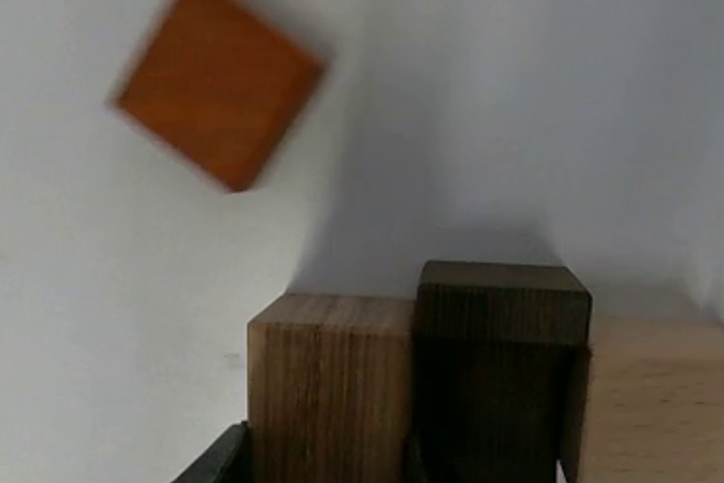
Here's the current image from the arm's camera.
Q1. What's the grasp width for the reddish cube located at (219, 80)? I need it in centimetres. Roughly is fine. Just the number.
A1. 3

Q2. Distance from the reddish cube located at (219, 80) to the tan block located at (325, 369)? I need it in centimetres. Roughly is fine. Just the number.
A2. 6

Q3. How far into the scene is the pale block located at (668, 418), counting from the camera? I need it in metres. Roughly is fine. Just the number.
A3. 0.13

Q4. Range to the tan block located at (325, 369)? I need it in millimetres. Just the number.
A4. 136

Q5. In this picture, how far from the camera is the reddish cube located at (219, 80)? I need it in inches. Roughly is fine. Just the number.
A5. 5

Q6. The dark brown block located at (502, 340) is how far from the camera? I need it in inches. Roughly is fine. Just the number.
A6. 5

